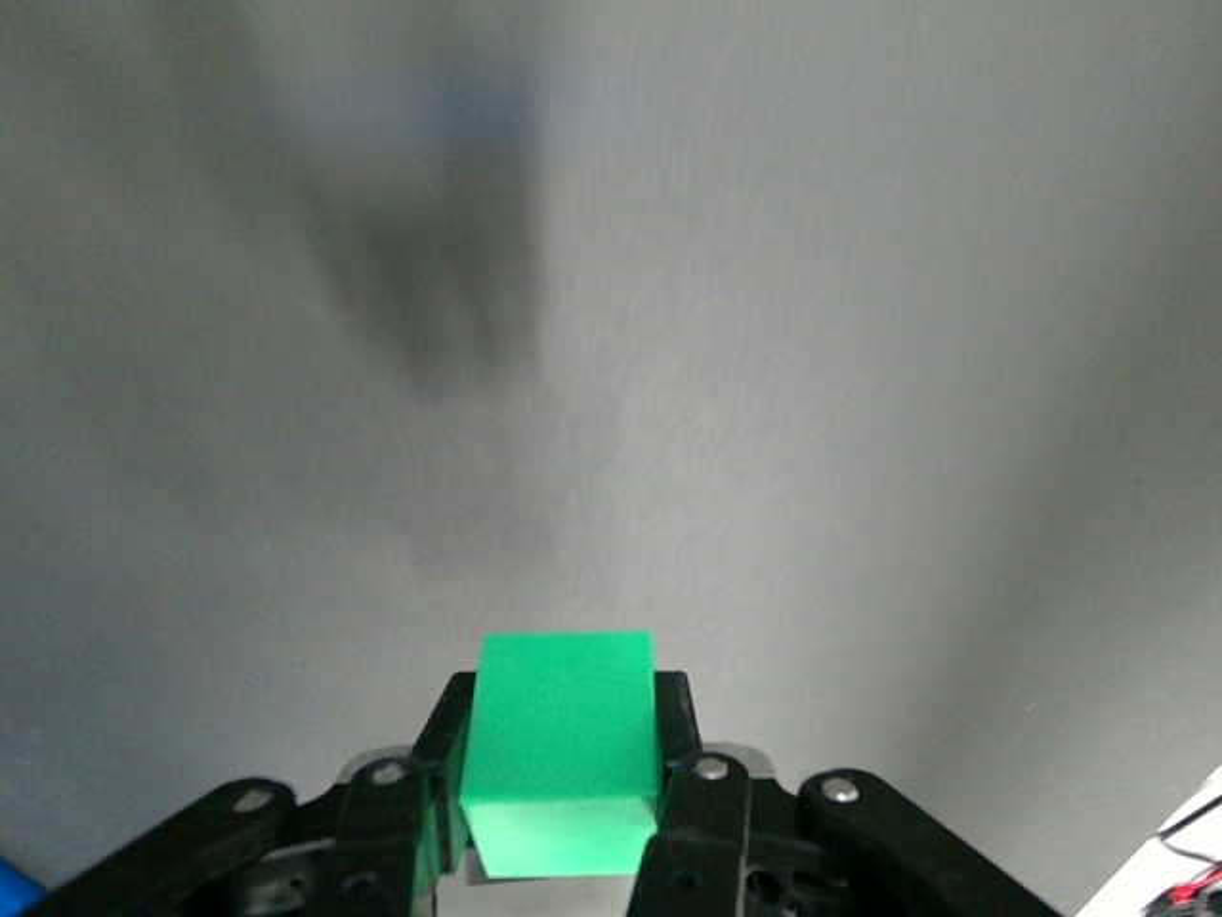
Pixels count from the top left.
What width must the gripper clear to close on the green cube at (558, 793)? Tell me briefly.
Edge to edge, the green cube at (558, 793) spans 0.03 meters.
